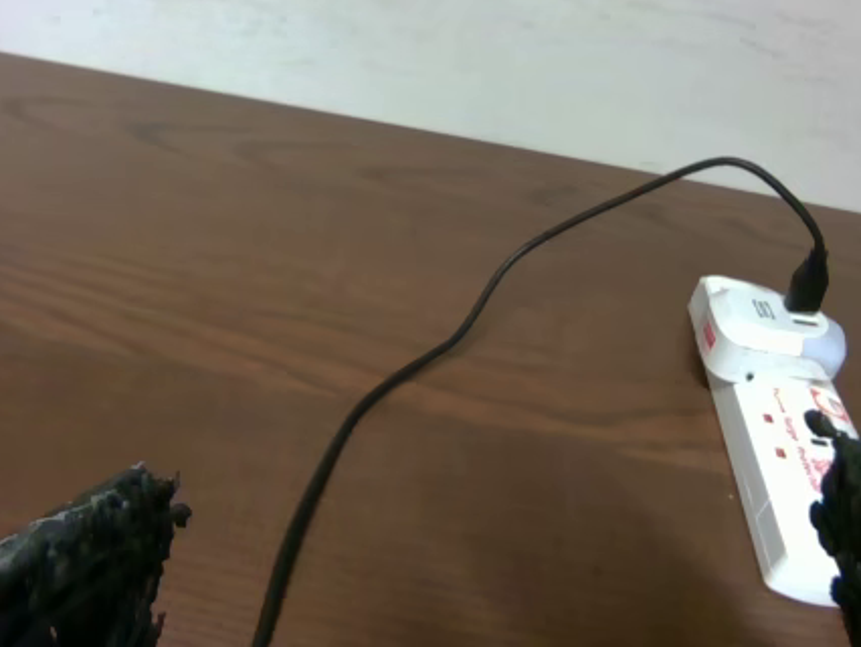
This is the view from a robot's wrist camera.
[request] Should the TCP slide left or right to align with the white adapter at (771, 350)?
[reply] right
[request] How far forward must the end effector still travel before its fingertips draw level with the white adapter at (771, 350) (metres)?
[reply] 0.211 m
